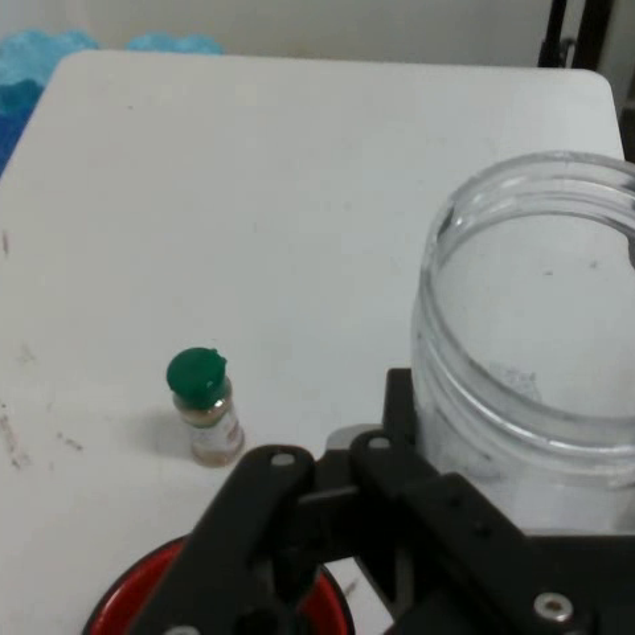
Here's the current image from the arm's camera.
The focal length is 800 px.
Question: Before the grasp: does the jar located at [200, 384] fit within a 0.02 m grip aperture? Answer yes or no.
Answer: no

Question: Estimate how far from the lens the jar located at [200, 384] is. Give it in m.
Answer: 0.506

